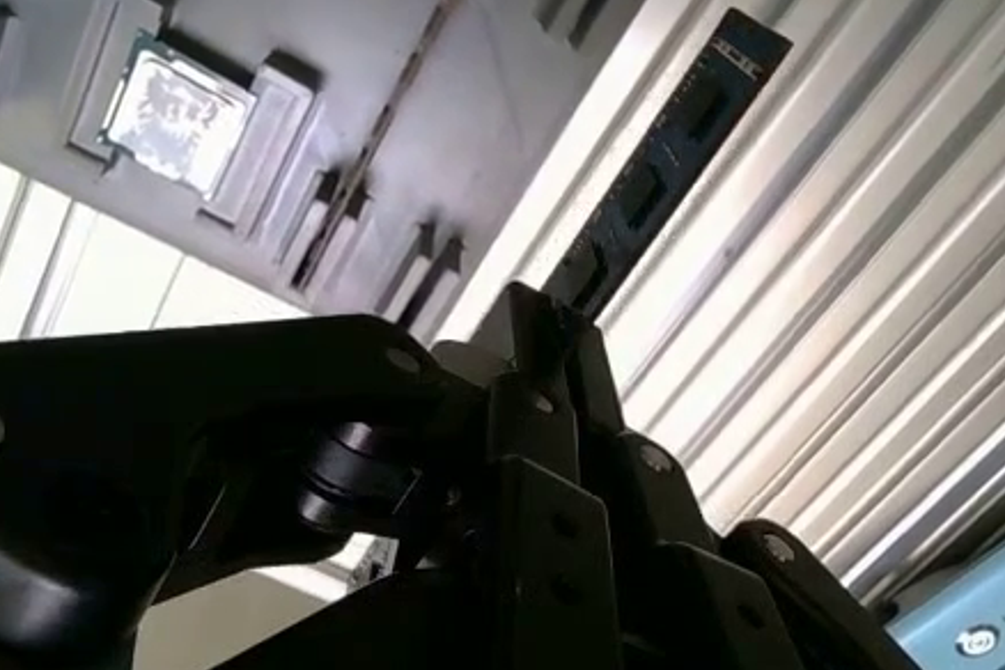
| the square silver processor near (175,115) span across | 3.7 cm. |
| the square silver processor near (175,115) camera range | 26.9 cm. |
